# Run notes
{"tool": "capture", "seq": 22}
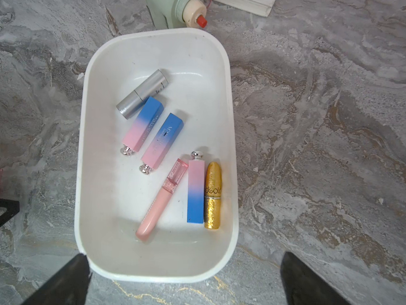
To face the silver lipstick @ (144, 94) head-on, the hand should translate 6.1 cm left and 3.2 cm up.
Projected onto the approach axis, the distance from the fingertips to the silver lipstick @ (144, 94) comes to 20.8 cm.
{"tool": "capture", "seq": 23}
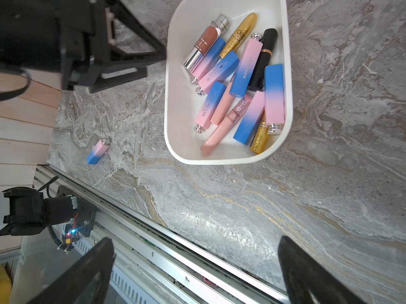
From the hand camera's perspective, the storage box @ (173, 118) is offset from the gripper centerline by 1.0 cm up.
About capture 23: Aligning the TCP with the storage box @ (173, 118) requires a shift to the left.
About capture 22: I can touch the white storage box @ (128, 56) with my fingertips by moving 7.8 cm left, 7.6 cm up and 21.6 cm forward.
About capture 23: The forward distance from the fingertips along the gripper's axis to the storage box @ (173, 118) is 19.6 cm.
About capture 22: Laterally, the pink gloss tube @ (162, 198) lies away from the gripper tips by 3.3 cm left.
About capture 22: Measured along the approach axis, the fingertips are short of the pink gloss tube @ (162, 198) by 13.5 cm.
